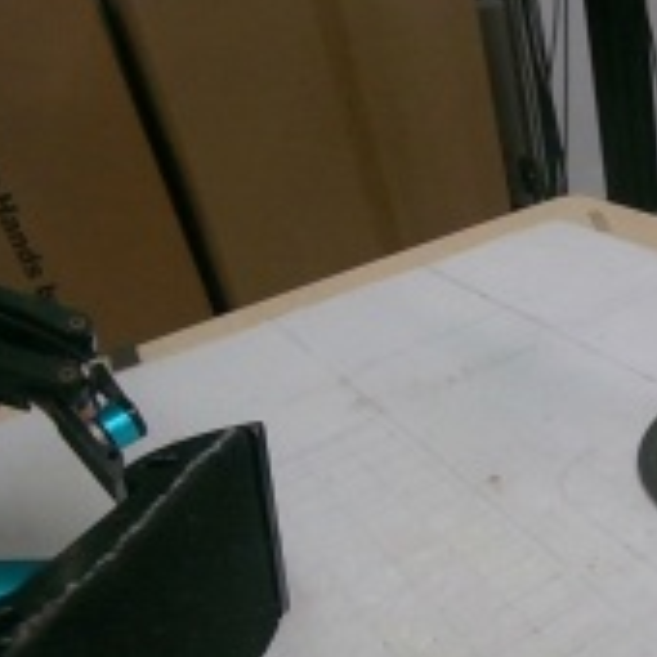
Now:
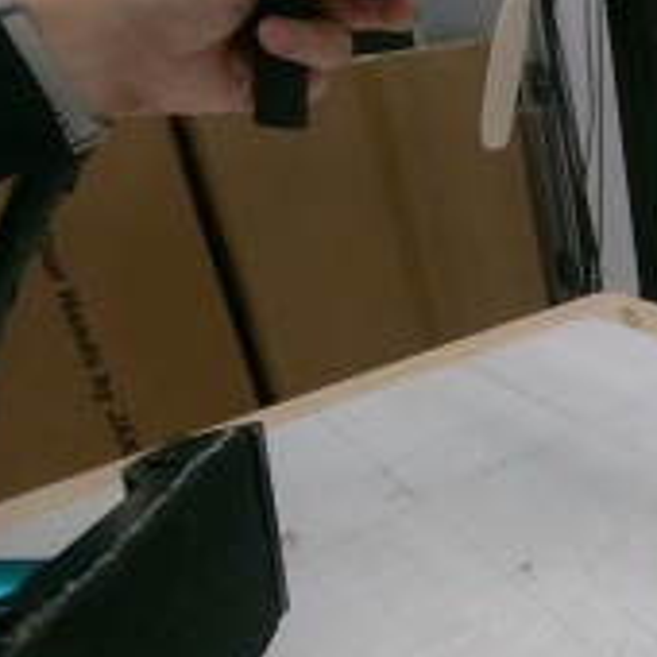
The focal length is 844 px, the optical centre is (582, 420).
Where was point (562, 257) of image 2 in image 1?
[525, 161]
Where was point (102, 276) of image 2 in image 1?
[39, 179]
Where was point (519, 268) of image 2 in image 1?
[481, 173]
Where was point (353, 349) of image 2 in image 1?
[311, 258]
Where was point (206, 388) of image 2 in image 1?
[158, 298]
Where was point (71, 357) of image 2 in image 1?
[11, 266]
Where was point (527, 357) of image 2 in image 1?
[492, 262]
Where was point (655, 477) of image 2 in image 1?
[626, 385]
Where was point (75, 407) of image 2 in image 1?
hidden
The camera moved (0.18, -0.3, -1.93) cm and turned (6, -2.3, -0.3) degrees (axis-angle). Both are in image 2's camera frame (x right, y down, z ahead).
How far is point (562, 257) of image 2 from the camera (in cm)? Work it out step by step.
Match in image 1: (525, 161)
Lens distortion: small
With the camera's turn undone = (525, 161) rotated by (-6, 2.3, 0.3) degrees = (561, 255)
Parallax in y = 255 - 257 = -2 px, too small to triangulate
Depth by eye ~ 233.0 cm
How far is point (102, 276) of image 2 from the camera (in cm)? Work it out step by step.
Match in image 1: (39, 179)
Lens distortion: small
With the camera's turn undone = (39, 179) rotated by (-6, 2.3, 0.3) degrees = (99, 274)
Parallax in x = 99 - 102 = -3 px, too small to triangulate
Depth by eye ~ 183.0 cm
